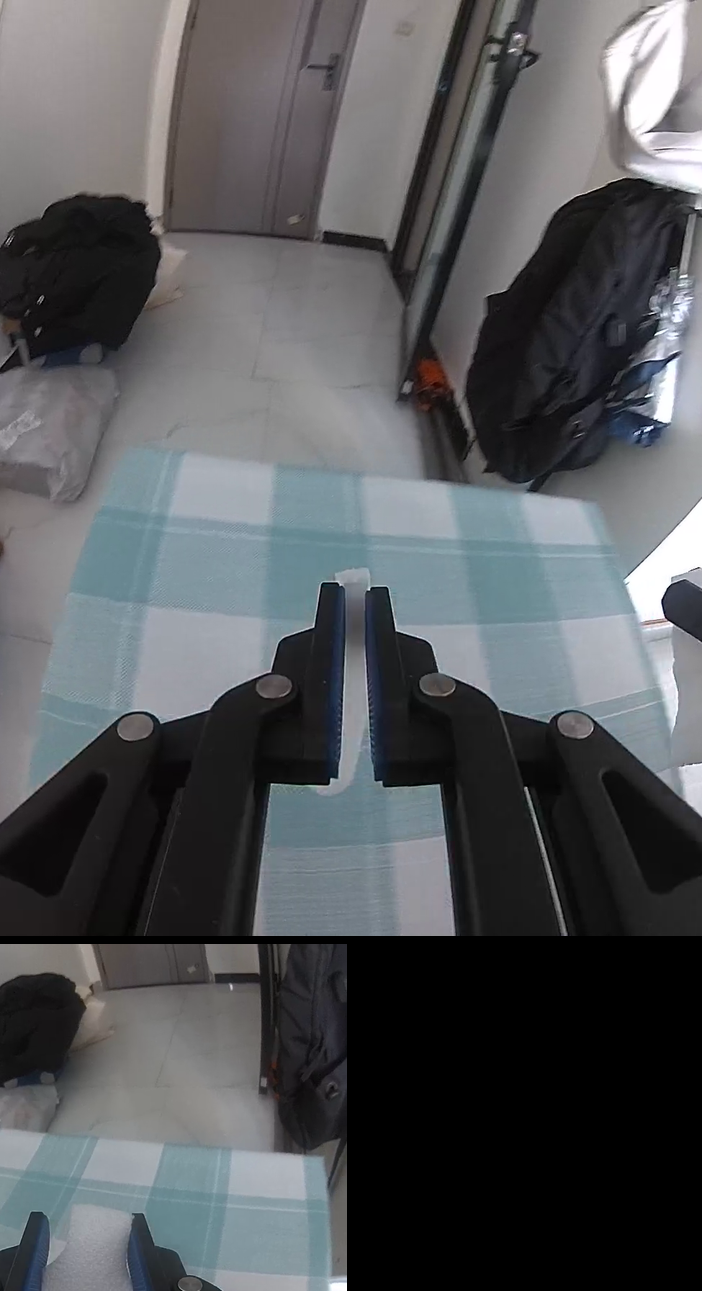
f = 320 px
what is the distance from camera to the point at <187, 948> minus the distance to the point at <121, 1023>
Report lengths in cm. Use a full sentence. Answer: From the camera, the point at <187, 948> is more distant than the point at <121, 1023> by 37 cm.
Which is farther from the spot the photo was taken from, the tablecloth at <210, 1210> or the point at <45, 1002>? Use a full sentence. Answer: Given the tablecloth at <210, 1210> and the point at <45, 1002>, the farther one from the lens is the point at <45, 1002>.
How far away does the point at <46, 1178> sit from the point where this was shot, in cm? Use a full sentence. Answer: The range from the camera to the point at <46, 1178> is 31 cm.
